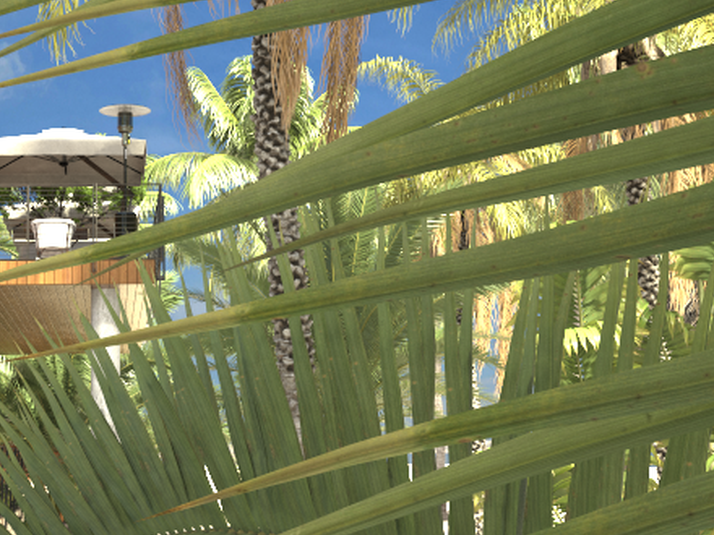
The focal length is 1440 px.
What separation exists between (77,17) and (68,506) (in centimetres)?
137

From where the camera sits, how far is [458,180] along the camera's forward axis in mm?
19092

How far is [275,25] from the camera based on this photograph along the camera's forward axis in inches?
10.0

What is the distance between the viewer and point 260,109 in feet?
51.0

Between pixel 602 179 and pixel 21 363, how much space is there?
100 ft

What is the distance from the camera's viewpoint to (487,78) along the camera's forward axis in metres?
0.31

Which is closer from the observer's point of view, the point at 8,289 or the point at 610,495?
the point at 610,495

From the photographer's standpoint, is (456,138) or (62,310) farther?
(62,310)

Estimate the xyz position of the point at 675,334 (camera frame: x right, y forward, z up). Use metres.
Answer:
(2.10, 9.82, -0.43)

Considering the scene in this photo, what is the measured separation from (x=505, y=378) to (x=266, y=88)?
14.7 metres

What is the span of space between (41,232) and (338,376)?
19062 mm

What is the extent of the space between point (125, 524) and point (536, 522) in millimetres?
605

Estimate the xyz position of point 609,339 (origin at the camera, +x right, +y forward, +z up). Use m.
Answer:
(0.16, 0.96, -0.05)

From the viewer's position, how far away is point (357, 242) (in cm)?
1751

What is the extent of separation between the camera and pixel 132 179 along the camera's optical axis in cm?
2217

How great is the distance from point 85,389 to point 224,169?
4401 cm

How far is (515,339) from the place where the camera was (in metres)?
1.05

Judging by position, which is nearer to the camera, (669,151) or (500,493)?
(669,151)

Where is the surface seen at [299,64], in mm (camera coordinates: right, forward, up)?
(-589, 14684, 2090)

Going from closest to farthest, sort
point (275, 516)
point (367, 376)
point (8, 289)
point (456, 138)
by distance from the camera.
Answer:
point (456, 138) < point (367, 376) < point (275, 516) < point (8, 289)

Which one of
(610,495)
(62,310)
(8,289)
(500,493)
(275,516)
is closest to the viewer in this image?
(610,495)

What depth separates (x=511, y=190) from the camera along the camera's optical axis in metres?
0.22

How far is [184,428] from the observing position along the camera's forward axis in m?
1.30
